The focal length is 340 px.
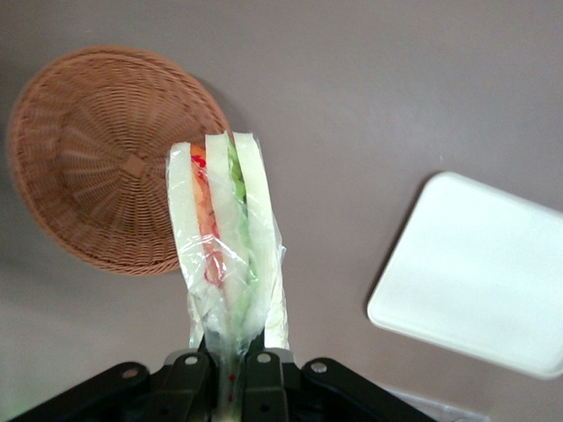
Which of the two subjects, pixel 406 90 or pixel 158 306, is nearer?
pixel 406 90

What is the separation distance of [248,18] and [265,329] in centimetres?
42.1

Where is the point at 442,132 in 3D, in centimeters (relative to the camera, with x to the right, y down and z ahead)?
(22.4, -11.7, 47.9)

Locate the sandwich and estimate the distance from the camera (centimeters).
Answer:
(224,247), 13.1 centimeters

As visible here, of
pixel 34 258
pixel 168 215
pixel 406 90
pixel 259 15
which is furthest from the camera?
pixel 34 258

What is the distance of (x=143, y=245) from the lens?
499 millimetres

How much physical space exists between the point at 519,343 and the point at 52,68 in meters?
0.799

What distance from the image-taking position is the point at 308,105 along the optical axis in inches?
18.37

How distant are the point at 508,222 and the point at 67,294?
2.301 ft

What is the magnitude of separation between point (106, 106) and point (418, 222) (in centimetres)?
46.8

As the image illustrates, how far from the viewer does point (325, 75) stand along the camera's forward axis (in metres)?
0.455

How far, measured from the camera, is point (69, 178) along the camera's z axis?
0.478 m

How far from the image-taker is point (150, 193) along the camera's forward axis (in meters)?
0.483

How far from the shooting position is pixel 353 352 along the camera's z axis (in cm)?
58.2

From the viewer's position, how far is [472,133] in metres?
0.479

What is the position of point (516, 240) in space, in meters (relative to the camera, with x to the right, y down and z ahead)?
(0.360, 0.039, 0.524)

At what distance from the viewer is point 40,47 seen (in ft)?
1.450

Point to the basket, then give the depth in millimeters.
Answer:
(98, 168), 473 millimeters
